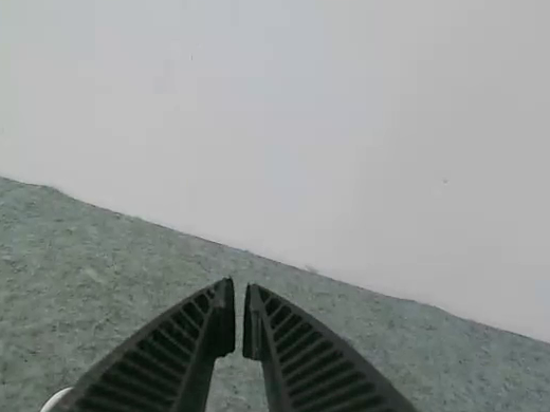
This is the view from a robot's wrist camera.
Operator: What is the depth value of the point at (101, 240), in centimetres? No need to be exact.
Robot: Approximately 42cm.
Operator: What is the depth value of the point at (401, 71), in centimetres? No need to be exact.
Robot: Approximately 39cm.
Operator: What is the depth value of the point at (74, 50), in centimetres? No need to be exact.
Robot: Approximately 45cm.
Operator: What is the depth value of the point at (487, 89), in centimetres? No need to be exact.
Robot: Approximately 38cm.
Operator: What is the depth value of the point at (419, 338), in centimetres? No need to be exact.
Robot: Approximately 40cm.
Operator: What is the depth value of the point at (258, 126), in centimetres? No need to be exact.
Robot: Approximately 43cm.
